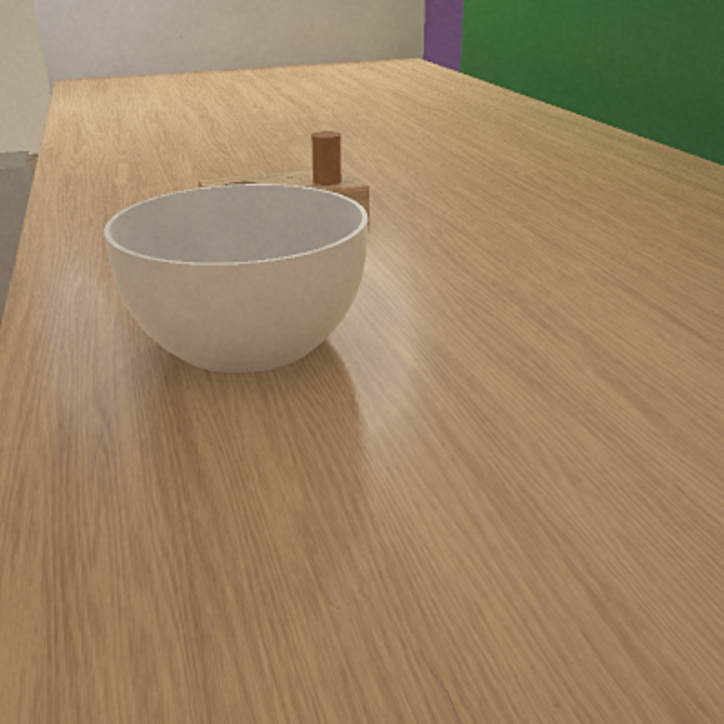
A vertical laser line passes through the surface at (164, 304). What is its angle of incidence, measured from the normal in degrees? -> 82 deg
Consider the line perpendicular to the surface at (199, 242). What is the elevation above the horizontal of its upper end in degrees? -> 14 deg
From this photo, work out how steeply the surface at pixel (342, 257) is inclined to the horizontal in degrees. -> 88 deg
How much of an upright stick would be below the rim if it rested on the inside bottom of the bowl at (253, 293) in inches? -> 2.4 inches
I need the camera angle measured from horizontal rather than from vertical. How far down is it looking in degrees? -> 27 deg
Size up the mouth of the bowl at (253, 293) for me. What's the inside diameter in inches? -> 5.1 inches
